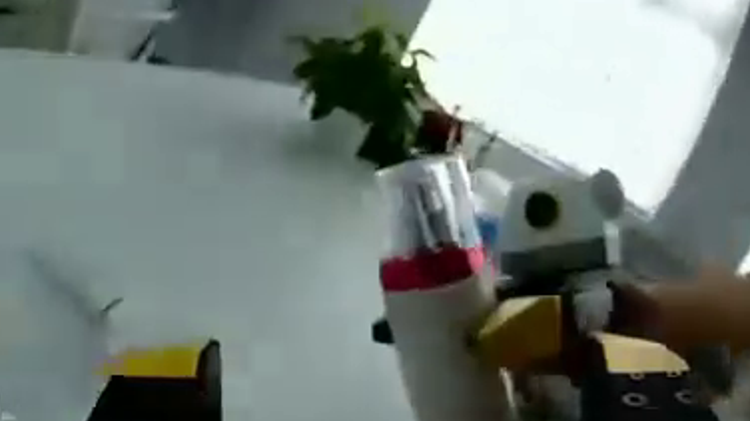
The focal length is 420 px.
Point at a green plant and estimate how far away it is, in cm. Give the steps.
Location: (368, 76)
Edges: (303, 88), (426, 99)
Size in the image = √((426 - 303)² + (99 - 88)²) = 123 px
True size ≈ 31.8 cm
Distance = focal length × true size / size in the image = 420 × 31.8 / 123 = 108.6 cm
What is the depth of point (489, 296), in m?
0.165
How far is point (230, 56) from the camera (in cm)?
301.6
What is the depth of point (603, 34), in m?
2.035
